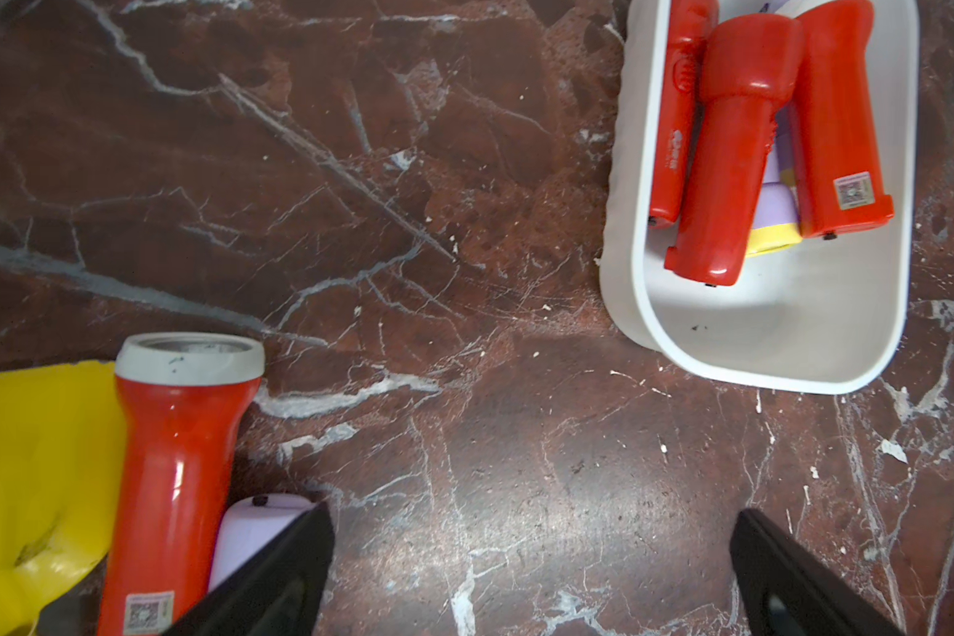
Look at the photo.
If this image were projected onto a see-through screen, is the red flashlight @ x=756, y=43 on the right or left for viewers behind the screen? -> left
Which way does the red flashlight travel if it's shoved outward, away from the photo's middle, right or left? -> right
Would a gripper entering from the right border of the photo reach the white tub @ x=805, y=327 sooner than one entering from the left border? -> yes
